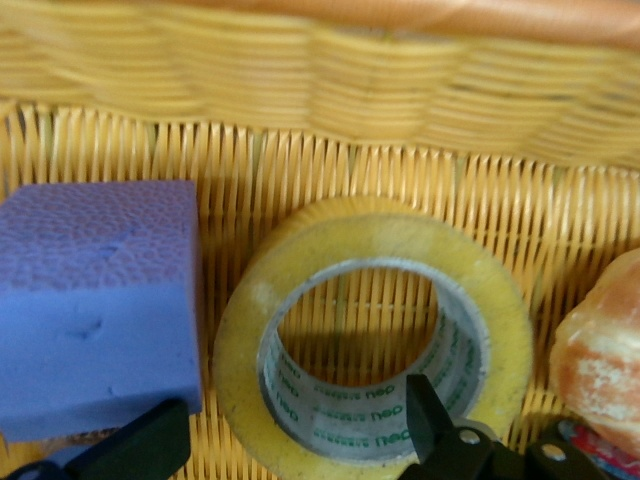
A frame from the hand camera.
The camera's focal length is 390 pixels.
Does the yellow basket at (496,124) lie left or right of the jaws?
Right
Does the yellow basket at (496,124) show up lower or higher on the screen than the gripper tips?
Higher
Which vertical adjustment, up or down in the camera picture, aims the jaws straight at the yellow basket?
Up
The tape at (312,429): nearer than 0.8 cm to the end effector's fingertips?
Nope
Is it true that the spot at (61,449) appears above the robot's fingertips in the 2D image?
Nope
